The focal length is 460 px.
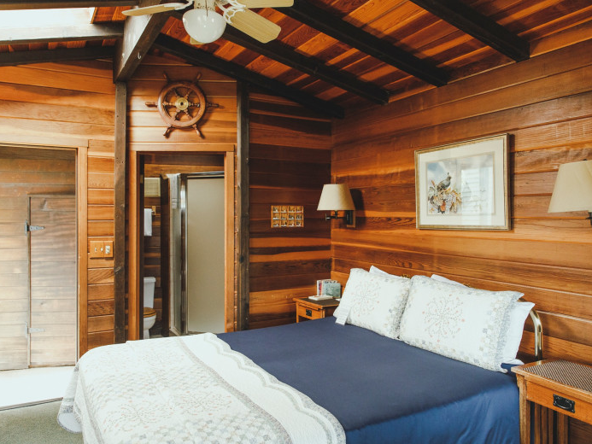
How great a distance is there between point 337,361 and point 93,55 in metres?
3.02

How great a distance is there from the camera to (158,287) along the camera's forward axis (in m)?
5.51

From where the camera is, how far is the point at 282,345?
2890mm

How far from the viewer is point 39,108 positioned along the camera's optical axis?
3.53 meters

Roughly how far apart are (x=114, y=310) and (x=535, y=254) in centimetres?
315

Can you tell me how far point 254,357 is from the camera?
8.66 ft

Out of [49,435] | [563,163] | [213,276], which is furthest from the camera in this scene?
[213,276]

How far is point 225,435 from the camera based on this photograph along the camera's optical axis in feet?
5.47

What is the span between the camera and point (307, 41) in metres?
3.25

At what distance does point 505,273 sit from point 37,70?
370 centimetres

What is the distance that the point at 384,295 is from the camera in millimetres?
3134

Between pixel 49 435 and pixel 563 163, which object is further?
pixel 49 435

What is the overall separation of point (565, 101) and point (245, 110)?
8.14 ft

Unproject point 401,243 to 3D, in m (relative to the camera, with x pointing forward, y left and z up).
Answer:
(3.67, -0.84, -0.18)

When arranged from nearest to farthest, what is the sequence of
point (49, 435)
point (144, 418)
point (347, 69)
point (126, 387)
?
point (144, 418) → point (126, 387) → point (49, 435) → point (347, 69)

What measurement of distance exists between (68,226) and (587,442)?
441 centimetres

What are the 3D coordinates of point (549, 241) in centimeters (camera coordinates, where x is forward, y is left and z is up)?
(262, -145, -11)

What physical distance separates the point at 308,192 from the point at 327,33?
179 cm

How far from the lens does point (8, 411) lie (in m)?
3.31

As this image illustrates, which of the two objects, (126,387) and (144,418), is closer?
(144,418)

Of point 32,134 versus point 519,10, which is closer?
point 519,10

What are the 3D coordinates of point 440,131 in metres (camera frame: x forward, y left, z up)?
(3.33, -1.05, 0.66)

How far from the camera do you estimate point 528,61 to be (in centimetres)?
273
